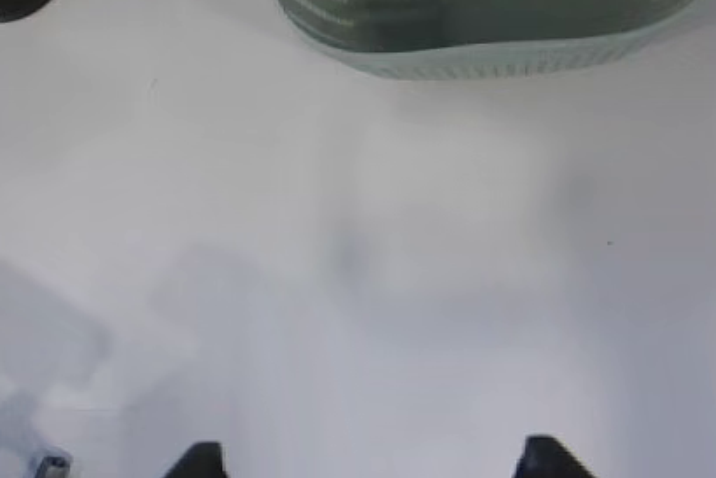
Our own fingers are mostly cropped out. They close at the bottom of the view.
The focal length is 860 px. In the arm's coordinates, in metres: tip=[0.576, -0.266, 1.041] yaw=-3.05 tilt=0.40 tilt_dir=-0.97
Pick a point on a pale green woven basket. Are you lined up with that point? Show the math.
Pale green woven basket: pixel (401, 2)
Where the gripper would land: (471, 296)
Gap right in the image ≈ -0.032 m
Gap up in the image ≈ 0.124 m
Image right, in the arm's axes = (cos(yaw), sin(yaw)) = (cos(-3.05), sin(-3.05)) = (-0.996, -0.091)
Image up, in the arm's axes = (-sin(yaw), cos(yaw)) = (0.091, -0.996)
Move = gap right · image right + gap up · image up = -0.032 · (-0.996, -0.091) + 0.124 · (0.091, -0.996) = (0.043, -0.121) m
Target = tip + move = (0.576, -0.266) + (0.043, -0.121) = (0.619, -0.387) m
Distance to move = √(0.043² + (-0.121)²) = 0.128 m
Lined up (within 0.02 m)? 0.128 ≥ 0.02, so no
